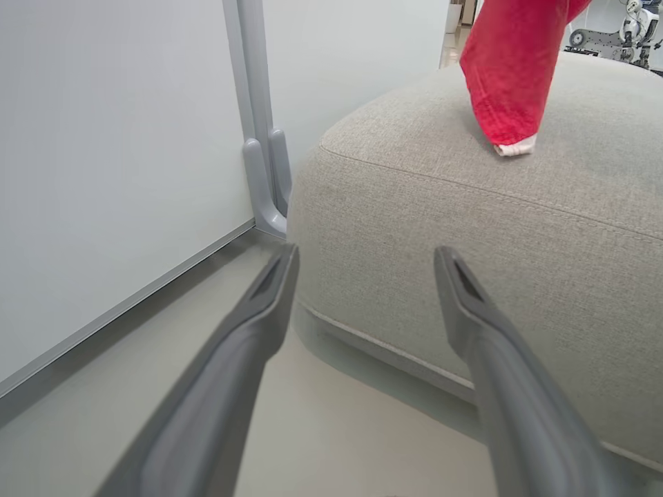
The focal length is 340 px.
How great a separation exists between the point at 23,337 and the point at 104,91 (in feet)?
1.03

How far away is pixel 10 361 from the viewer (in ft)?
1.37

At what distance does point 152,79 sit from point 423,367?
503 mm

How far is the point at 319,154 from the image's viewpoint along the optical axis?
37.2cm

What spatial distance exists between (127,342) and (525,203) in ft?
1.95

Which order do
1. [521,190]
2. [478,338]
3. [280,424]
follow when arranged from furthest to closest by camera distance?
[280,424]
[521,190]
[478,338]

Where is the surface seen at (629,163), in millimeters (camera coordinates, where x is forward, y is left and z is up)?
(271, -266, 76)

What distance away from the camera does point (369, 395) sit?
0.48 meters

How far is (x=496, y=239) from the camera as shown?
0.909ft

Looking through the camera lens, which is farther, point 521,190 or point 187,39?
point 187,39

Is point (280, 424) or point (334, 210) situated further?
point (280, 424)

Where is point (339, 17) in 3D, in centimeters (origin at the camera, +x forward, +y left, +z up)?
(70.8, -1.8, 50.6)

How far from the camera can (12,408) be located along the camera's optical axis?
46.9cm

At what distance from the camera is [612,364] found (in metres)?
0.26

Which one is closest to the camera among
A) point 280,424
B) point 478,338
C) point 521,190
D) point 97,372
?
point 478,338

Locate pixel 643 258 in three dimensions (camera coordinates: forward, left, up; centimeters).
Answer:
(23.4, -23.9, -0.8)

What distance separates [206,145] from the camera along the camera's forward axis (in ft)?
1.80

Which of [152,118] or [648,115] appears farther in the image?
[152,118]

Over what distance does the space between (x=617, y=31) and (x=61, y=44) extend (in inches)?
119.86

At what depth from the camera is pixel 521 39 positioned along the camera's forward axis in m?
0.26

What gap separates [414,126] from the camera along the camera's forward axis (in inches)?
13.67

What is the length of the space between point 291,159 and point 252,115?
0.503ft

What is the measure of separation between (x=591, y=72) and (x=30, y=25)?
0.79 metres
